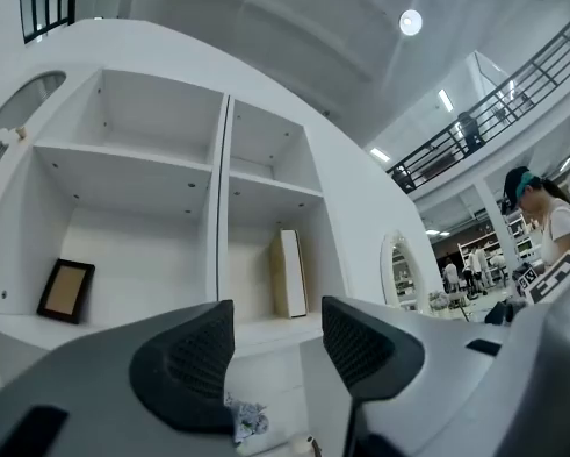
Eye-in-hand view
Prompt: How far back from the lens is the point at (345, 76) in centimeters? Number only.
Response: 364.0

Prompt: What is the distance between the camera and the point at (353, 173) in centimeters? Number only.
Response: 120.6

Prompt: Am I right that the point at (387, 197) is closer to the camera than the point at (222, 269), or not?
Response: no

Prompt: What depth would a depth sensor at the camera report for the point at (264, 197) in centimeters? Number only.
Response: 42.1

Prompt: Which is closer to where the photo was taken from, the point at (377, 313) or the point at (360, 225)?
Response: point at (377, 313)

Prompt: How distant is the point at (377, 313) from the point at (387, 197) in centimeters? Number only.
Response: 163.3

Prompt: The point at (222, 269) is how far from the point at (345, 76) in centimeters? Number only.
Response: 561.1

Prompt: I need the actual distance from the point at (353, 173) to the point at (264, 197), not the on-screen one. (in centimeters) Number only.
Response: 101.3

